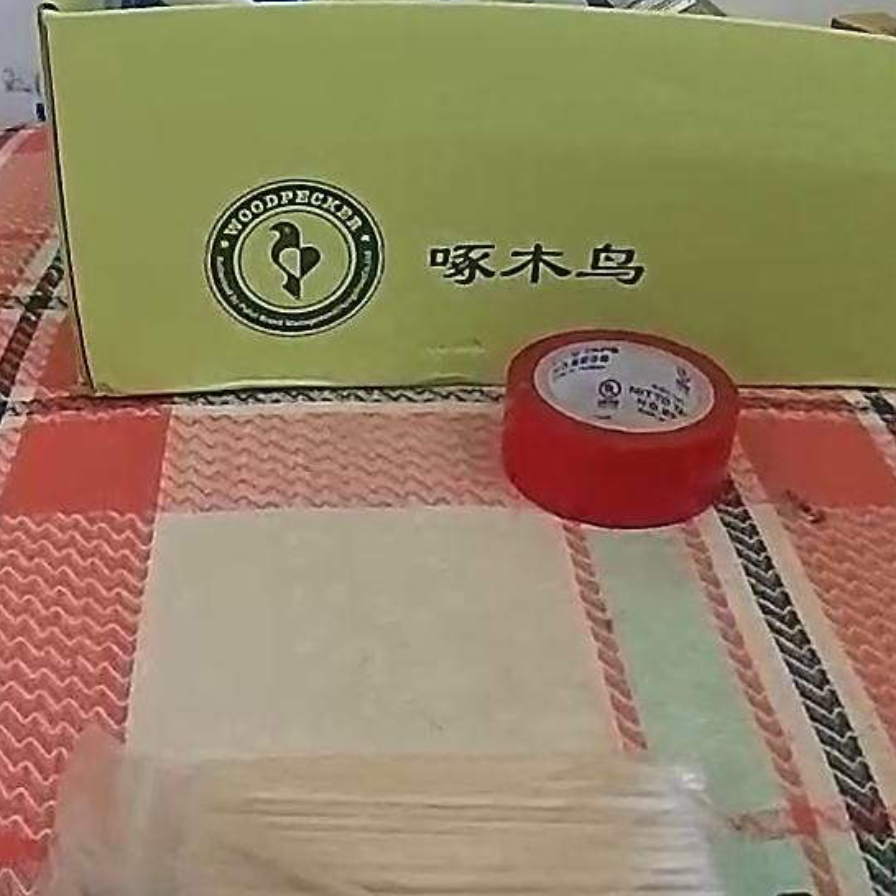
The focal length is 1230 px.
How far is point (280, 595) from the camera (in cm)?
21.1
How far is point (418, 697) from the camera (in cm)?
19.3
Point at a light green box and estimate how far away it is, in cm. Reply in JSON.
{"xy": [628, 209], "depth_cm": 23.9}
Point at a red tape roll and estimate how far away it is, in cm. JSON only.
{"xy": [620, 431], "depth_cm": 22.2}
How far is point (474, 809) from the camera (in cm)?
16.5
